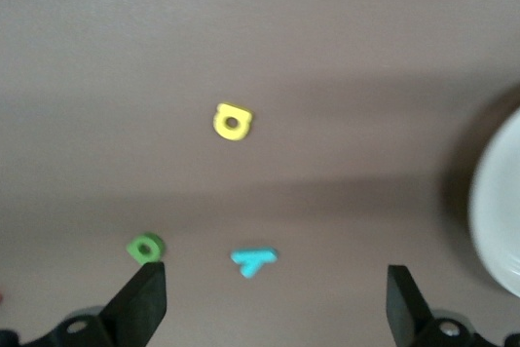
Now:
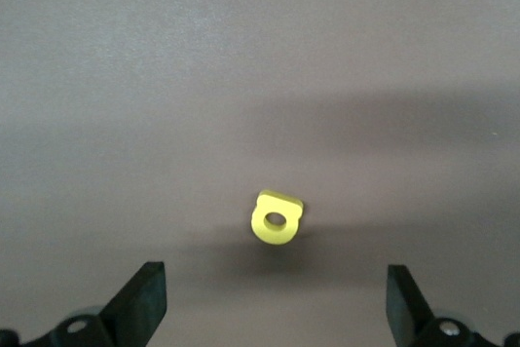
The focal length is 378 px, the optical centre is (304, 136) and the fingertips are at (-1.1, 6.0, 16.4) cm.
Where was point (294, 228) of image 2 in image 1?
[246, 129]
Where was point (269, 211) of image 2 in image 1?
[227, 116]
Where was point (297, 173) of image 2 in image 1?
[248, 90]
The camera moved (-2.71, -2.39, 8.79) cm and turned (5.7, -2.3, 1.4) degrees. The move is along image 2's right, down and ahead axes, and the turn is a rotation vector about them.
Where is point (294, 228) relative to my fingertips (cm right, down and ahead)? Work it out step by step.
In image 1: (246, 129)
Lens distortion: small
Without the rotation = (246, 129) rotated by (-5.7, 2.3, -1.4) degrees = (262, 168)
Disparity in y = 168 - 228 = -60 px
Pixels from centre = 168 - 136 = 32 px
Depth = (focal length · move down - pixels from centre · move ahead) / disparity = (378 · (-2.39) - 32 · 8.79) / (-60) = (-903.42 - 281.28) / (-60) = -1184.7 / (-60) = 19.7 cm
Right of the camera = (x - centre x) · depth / focal length = (294 - 304) · 19.7 / 378 = -0.5 cm
Down from the camera = (y - centre y) · depth / focal length = (228 - 136) · 19.7 / 378 = 4.8 cm
Offset = (right, down, depth) - fingertips = (-0.5, 4.8, 19.7) - (-1.1, 6.0, 16.4) = (0.6, -1.2, 3.3) cm
Between the fingers? no
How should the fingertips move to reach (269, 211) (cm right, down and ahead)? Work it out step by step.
In image 1: (227, 116)
Lens distortion: small
Without the rotation = (227, 116) rotated by (-5.7, 2.3, -1.4) degrees = (243, 155)
Disparity in y = 155 - 211 = -56 px
Pixels from centre = 155 - 136 = 19 px
Depth = (focal length · move down - pixels from centre · move ahead) / disparity = (378 · (-2.39) - 19 · 8.79) / (-56) = (-903.42 - 167.01) / (-56) = -1070.43 / (-56) = 19.1 cm
Right of the camera = (x - centre x) · depth / focal length = (269 - 304) · 19.1 / 378 = -1.8 cm
Down from the camera = (y - centre y) · depth / focal length = (211 - 136) · 19.1 / 378 = 3.8 cm
Offset = (right, down, depth) - fingertips = (-1.8, 3.8, 19.1) - (-1.1, 6.0, 16.4) = (-0.7, -2.2, 2.7) cm
Between the fingers? no
